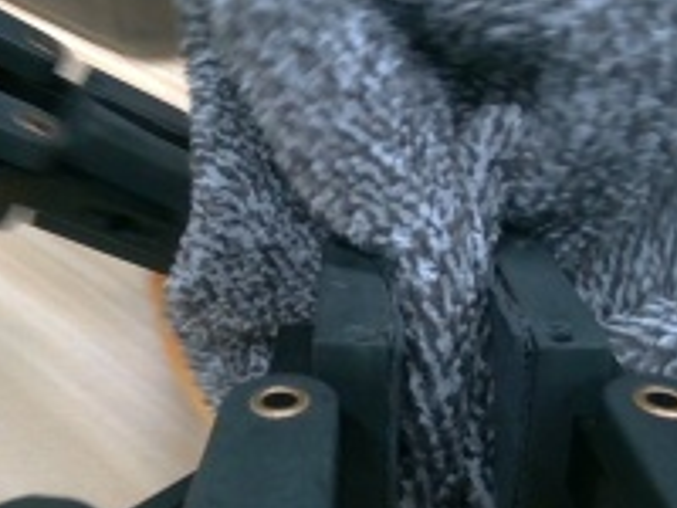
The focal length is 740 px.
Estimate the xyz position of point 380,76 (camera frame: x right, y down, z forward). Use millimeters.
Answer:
(5, -21, 87)

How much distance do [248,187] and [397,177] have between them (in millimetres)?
20

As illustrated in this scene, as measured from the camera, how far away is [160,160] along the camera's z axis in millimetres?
139

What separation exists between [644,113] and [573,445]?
0.044 meters

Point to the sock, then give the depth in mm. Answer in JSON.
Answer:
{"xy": [529, 52], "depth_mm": 89}

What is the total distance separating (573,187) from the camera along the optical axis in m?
0.097

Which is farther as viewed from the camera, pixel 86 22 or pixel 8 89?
pixel 86 22

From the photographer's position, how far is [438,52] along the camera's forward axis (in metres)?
0.090

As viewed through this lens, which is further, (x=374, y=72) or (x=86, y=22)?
(x=86, y=22)

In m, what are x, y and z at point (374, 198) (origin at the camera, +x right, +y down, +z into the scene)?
(0.004, -0.007, 0.089)

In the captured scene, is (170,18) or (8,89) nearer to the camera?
(8,89)

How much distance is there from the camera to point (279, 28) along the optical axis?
0.290 ft

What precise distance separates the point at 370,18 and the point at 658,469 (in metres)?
0.059

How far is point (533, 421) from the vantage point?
7.6 cm

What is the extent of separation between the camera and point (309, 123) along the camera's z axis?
8.8cm

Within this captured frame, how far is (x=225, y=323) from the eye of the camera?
0.327 ft

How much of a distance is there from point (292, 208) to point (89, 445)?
0.447 feet

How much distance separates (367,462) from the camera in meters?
0.077
